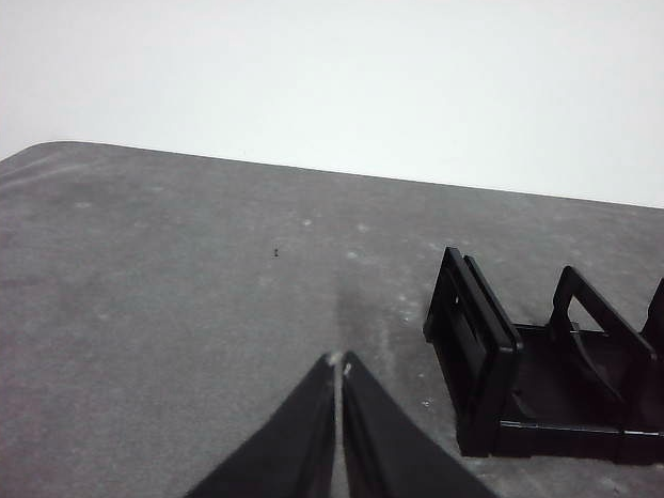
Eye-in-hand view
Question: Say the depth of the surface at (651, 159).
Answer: 0.730 m

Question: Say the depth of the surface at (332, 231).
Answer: 0.545 m

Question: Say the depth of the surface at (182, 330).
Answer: 0.356 m

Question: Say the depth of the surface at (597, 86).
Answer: 0.683 m

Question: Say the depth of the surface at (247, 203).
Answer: 0.586 m

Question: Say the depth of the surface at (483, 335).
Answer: 0.273 m

